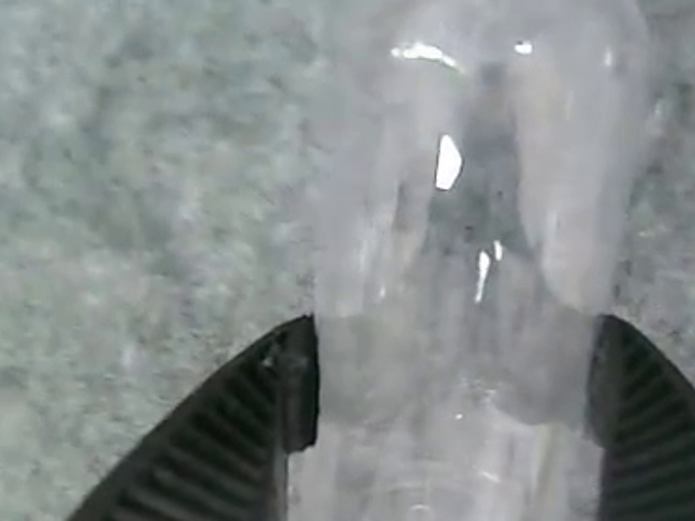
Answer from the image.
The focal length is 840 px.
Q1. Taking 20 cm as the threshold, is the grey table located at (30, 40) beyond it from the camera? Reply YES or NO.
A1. NO

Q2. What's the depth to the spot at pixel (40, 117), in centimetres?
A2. 13.8 cm

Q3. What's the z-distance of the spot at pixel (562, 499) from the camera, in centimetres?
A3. 14.5 cm

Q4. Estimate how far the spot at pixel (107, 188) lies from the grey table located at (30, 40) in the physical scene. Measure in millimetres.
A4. 25 mm

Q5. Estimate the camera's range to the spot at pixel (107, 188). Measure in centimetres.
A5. 14.1 cm

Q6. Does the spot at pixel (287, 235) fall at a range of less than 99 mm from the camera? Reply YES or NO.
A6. NO

